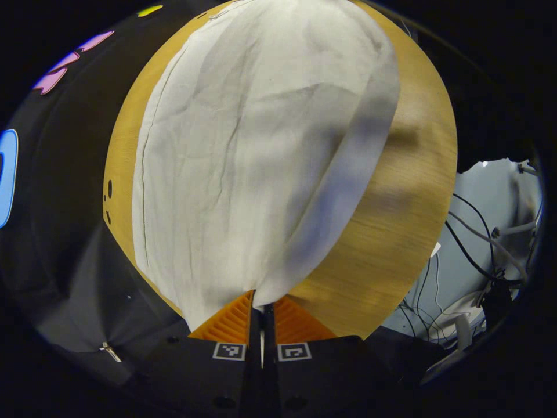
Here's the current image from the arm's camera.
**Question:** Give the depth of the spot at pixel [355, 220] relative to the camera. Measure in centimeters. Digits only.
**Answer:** 10.3

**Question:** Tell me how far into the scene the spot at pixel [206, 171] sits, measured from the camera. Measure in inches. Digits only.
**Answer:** 5.9

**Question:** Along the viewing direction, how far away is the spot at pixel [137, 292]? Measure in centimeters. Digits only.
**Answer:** 44.9

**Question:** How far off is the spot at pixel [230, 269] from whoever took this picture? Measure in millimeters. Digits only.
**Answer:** 147

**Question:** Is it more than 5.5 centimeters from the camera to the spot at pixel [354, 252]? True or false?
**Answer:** true

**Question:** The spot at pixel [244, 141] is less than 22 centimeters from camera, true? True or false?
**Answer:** true

